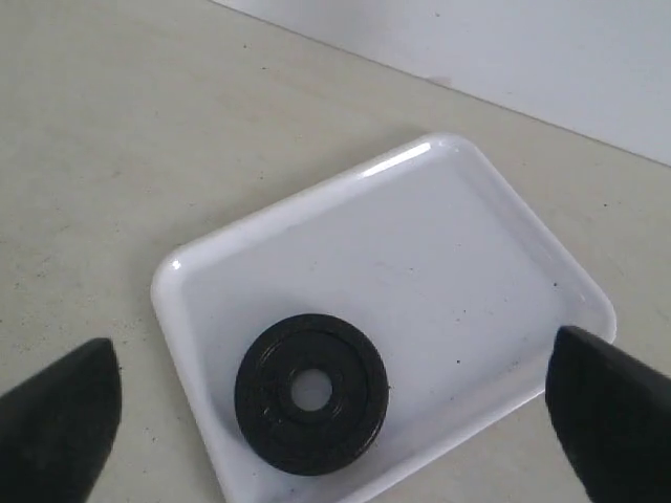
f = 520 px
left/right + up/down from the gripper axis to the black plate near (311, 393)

Move 11 mm to the left and 139 mm down.

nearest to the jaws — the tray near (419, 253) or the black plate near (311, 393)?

It's the black plate that's closer.

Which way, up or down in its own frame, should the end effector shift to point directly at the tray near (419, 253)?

For pointing at the tray near (419, 253), the required vertical shift in the gripper's own frame is down.

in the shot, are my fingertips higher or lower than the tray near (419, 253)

In the shot, the fingertips appear lower than the tray near (419, 253).

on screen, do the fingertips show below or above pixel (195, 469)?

The fingertips appear above pixel (195, 469) in the 2D image.

